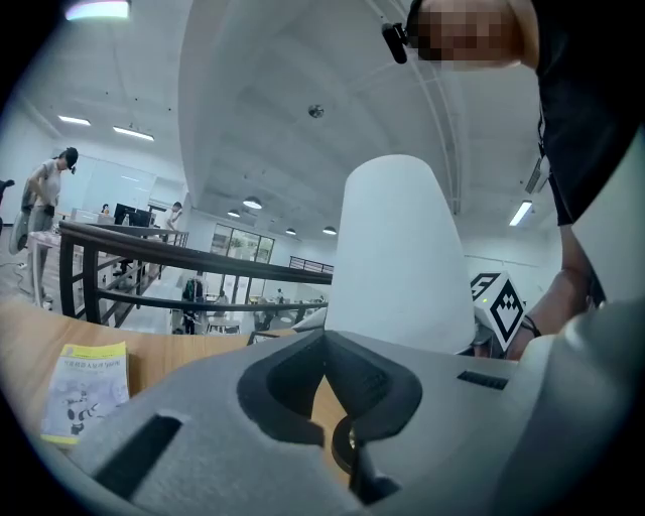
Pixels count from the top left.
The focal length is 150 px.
depth from camera for point column 327, row 255
[1] 14.02 m
[2] 55.02 m
[3] 27.78 m
[4] 7.08 m
-> 4
Say the depth of point column 430, row 157.
[1] 2.52 m
[2] 1.20 m
-> 1
Estimate the distance between the camera and point column 207, row 163.
[1] 3.91 m
[2] 8.46 m
[3] 0.84 m
[4] 1.81 m
-> 1
If I'm looking through this camera, how far away is point column 306, row 172?
[1] 4.32 m
[2] 1.97 m
[3] 0.90 m
-> 1
What is the depth value of point column 403, row 151?
[1] 2.67 m
[2] 5.56 m
-> 1
How far back from the lens is point column 318, row 125?
[1] 20.61 m
[2] 2.53 m
[3] 5.09 m
[4] 10.25 m
-> 2
depth of point column 307, row 149
[1] 7.92 m
[2] 5.13 m
[3] 2.16 m
[4] 3.33 m
-> 4
Next, the distance between point column 403, row 151 and point column 318, row 125.
[1] 1.87 m
[2] 3.39 m
-> 1
